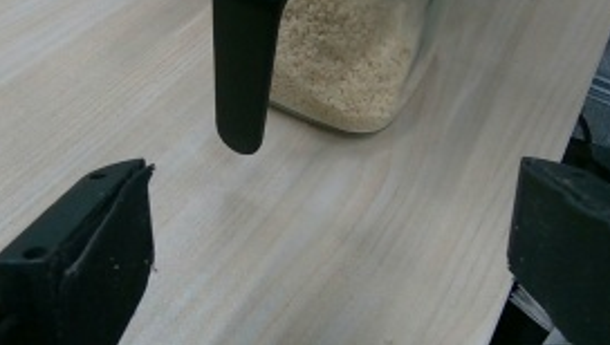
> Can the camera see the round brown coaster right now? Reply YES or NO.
NO.
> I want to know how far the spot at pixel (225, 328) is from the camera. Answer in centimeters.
13.6 cm.
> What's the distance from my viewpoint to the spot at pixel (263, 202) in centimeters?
16.0 cm.
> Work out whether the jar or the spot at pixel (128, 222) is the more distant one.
The jar.
